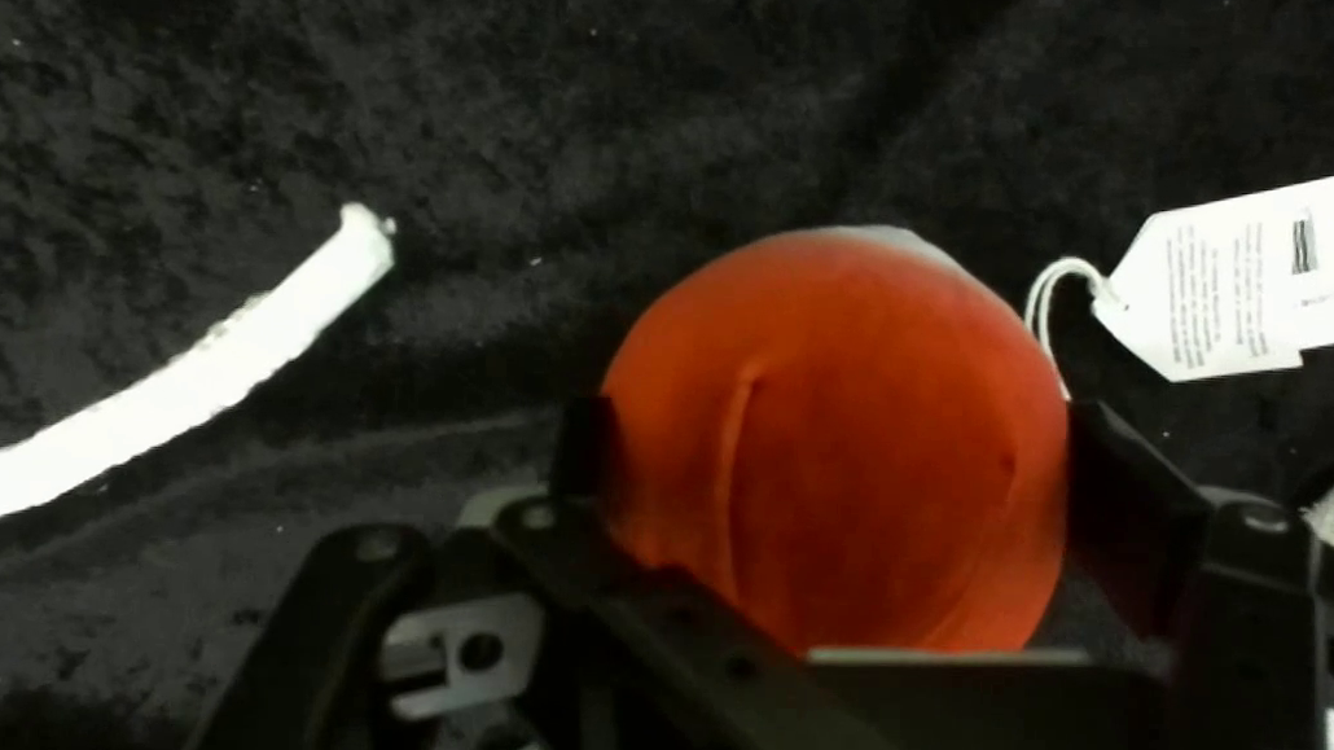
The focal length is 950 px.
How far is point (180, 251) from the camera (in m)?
0.196
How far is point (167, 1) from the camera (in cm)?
18.7
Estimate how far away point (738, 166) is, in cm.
18.7
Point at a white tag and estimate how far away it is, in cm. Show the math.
Position in the image: (1247, 277)
Edge pixels: (1219, 203), (1255, 371)
Size in the image = √((1255 − 1219)² + (371 − 203)²) = 172 px
Real size ≈ 3.4 cm
Distance from the camera = focal length × real size / size in the image = 950 × 3.4 / 172 = 18.8 cm
